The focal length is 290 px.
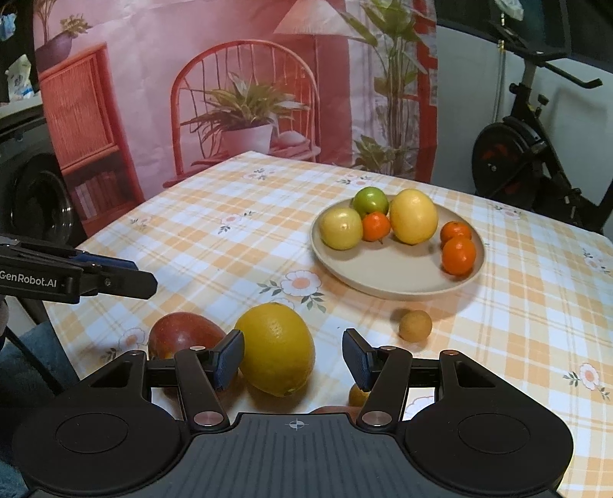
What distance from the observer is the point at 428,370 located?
0.09 metres

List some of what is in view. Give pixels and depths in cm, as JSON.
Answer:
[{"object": "red chair", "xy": [295, 152], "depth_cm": 78.0}, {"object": "green apple", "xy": [370, 199], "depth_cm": 32.4}, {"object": "red apple", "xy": [180, 333], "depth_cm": 16.5}, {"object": "small brown fruit", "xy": [415, 326], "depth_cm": 19.9}, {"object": "beige plate", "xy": [399, 279], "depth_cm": 26.5}]

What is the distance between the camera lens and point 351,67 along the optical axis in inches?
26.57

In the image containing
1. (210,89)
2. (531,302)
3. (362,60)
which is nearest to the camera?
(531,302)

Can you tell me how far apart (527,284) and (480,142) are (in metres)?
1.28

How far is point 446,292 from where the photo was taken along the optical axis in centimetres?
21.2

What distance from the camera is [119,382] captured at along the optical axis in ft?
0.24

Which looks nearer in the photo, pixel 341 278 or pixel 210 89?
pixel 341 278

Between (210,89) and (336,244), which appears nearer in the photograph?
(336,244)

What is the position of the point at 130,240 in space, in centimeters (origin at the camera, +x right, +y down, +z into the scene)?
(-25.1, -4.2, 38.7)

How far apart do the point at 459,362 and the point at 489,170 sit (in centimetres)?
145.5

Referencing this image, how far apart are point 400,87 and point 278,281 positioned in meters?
0.85

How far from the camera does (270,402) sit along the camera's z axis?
0.18 meters

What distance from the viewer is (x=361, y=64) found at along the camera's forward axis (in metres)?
0.68

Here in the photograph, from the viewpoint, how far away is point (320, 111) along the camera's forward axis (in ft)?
2.41

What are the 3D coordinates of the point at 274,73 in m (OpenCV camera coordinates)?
(-0.049, -0.508, 0.621)

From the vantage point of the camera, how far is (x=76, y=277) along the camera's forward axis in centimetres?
11.4

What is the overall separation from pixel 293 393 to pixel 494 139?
1430 millimetres
